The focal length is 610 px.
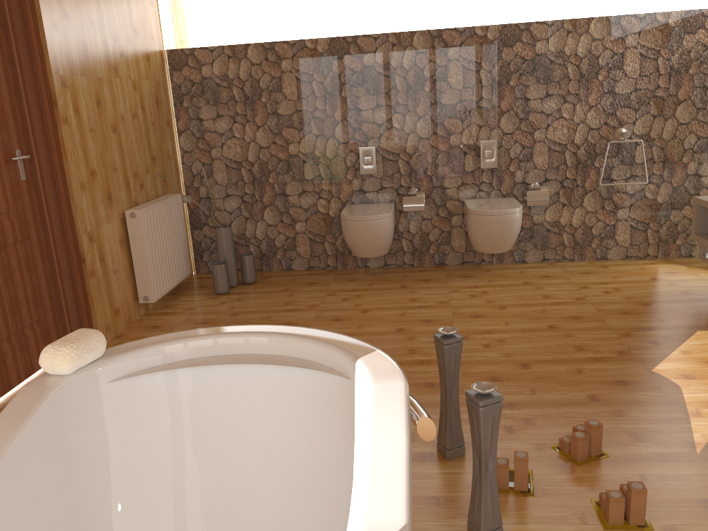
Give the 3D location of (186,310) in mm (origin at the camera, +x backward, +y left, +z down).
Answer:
(-4056, 1109, 295)

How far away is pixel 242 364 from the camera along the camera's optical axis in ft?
5.09

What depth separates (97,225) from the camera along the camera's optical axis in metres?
3.50

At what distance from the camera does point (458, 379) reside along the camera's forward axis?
2152 millimetres

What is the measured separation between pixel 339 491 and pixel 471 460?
838mm

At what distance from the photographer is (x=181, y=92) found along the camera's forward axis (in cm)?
455

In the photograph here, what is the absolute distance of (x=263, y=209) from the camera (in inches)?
186

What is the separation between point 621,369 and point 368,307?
1577 millimetres

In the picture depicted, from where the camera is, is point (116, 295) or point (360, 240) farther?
point (360, 240)

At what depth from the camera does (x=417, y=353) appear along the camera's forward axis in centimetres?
313

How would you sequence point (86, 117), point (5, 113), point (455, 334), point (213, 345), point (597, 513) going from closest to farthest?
point (213, 345), point (597, 513), point (455, 334), point (5, 113), point (86, 117)

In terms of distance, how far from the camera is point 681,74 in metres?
4.18

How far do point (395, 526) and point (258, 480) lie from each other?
0.73 meters

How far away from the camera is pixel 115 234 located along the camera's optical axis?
12.2 feet

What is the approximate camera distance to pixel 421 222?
4625 mm

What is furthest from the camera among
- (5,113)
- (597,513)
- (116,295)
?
(116,295)

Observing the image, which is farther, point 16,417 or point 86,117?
point 86,117

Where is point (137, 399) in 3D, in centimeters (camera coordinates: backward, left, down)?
(-155, 54, 34)

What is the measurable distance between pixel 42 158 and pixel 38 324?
860 millimetres

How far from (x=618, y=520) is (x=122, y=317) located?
2.96 meters

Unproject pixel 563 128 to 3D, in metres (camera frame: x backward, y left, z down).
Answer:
(-4.35, -1.49, -0.97)

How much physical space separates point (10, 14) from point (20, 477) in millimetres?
2594

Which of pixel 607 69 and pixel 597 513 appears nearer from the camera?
pixel 597 513
